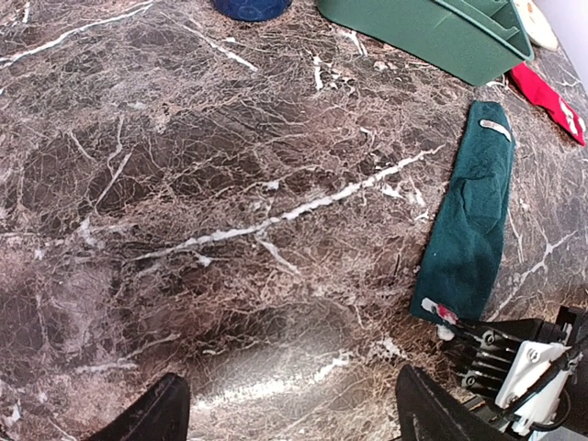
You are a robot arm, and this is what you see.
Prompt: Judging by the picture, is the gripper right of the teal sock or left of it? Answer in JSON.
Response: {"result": "left"}

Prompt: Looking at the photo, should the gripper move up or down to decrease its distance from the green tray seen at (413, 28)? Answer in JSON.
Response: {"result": "up"}

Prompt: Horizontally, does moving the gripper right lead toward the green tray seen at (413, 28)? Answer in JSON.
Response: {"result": true}

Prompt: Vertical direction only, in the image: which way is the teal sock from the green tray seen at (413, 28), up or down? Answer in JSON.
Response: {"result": "down"}

